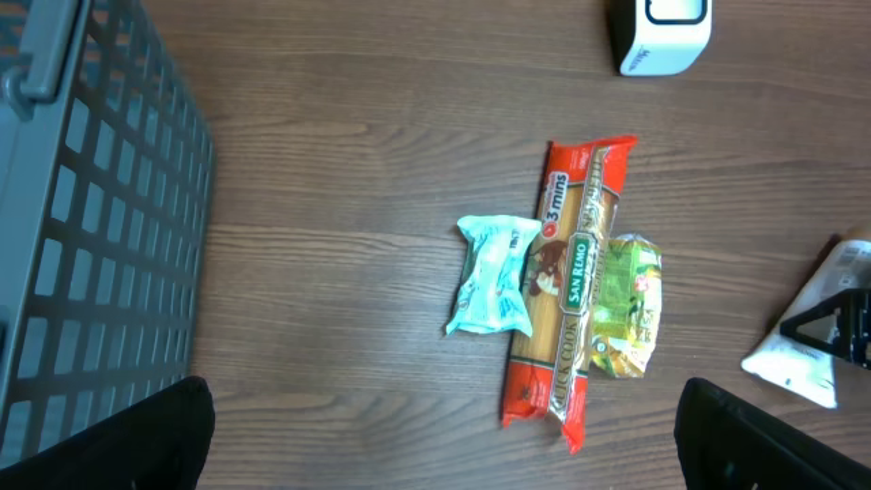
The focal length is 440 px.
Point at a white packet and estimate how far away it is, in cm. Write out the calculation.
Position in the image: (487, 308)
Endpoints: (488, 332), (499, 217)
Size in the image = sqrt((499 - 488)^2 + (332 - 217)^2) = 116 px
Real size: about 11.5 cm
Distance = focal length * real size / size in the image = 440 * 11.5 / 116 = 43.6 cm
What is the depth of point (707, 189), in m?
0.507
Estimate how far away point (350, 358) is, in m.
0.433
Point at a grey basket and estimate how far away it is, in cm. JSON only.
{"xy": [106, 174], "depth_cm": 25.5}
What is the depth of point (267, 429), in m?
0.413
